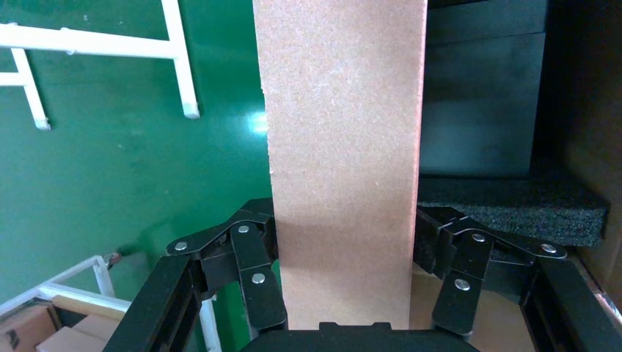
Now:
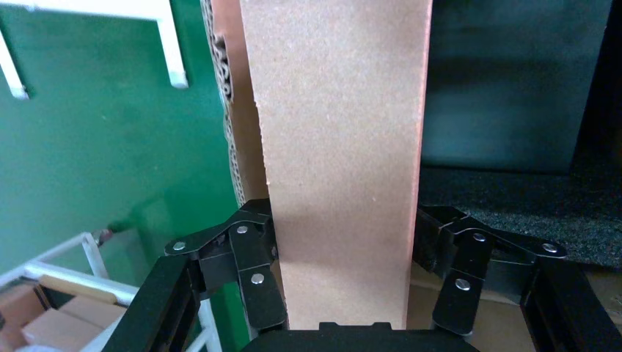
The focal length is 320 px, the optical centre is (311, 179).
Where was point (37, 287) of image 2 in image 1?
[50, 308]
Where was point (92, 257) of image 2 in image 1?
[101, 280]
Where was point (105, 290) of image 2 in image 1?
[115, 309]
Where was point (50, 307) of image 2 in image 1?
[62, 326]
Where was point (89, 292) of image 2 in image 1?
[100, 311]
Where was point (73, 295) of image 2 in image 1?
[85, 315]
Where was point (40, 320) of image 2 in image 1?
[53, 338]
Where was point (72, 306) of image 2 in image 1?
[83, 324]
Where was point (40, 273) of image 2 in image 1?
[54, 294]
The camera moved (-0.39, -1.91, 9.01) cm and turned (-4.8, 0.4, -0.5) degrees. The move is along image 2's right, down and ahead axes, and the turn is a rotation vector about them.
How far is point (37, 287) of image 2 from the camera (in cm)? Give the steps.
Same point in image 1: (50, 308)
Lens distortion: small
Without the rotation = (50, 308) rotated by (4.8, -0.4, 0.5) degrees = (53, 276)
Shift in x = 53 − 37 = 16 px
Pixels from centre = 53 − 311 = -258 px
Depth = (focal length × move right − pixels from centre × move ahead) ÷ shift = (320 × (-0.39) − (-258) × 9.01) ÷ 16 = (-124.8 − (-2324.58)) ÷ 16 = 2199.78 ÷ 16 = 137.5 cm
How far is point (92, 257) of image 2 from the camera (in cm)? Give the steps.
Same point in image 1: (101, 280)
Lens distortion: small
Without the rotation = (101, 280) rotated by (4.8, -0.4, 0.5) degrees = (102, 250)
Shift in x = 102 − 92 = 10 px
Pixels from centre = 102 − 311 = -209 px
Depth = (focal length × move right − pixels from centre × move ahead) ÷ shift = (320 × (-0.39) − (-209) × 9.01) ÷ 10 = (-124.8 − (-1883.09)) ÷ 10 = 1758.29 ÷ 10 = 175.8 cm
